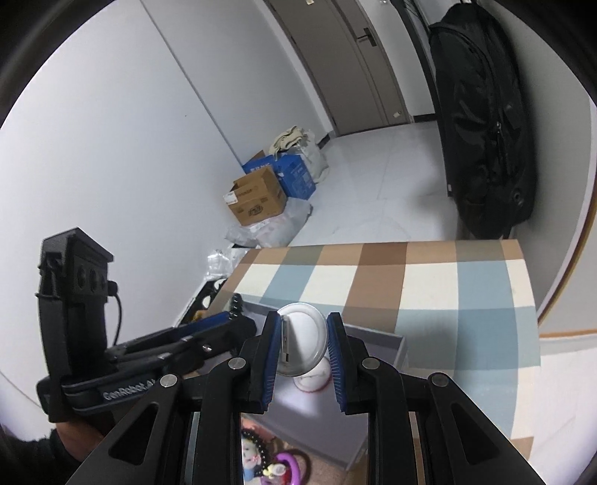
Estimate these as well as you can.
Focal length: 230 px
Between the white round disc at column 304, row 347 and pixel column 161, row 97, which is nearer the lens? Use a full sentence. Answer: Out of pixel column 161, row 97 and the white round disc at column 304, row 347, closest to the camera is the white round disc at column 304, row 347.
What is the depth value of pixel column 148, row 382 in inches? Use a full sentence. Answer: From the viewpoint of this photo, pixel column 148, row 382 is 3.2 in away.
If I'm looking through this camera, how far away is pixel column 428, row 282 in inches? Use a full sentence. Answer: The camera depth at pixel column 428, row 282 is 8.9 in.
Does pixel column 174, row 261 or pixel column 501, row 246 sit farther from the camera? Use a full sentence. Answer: Of pixel column 174, row 261 and pixel column 501, row 246, the one with the larger depth is pixel column 174, row 261.
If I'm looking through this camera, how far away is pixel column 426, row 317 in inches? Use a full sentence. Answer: The distance between the lens and pixel column 426, row 317 is 7.9 in.
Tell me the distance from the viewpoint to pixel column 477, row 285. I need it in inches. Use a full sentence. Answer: Looking through the camera, pixel column 477, row 285 is about 7.5 in away.
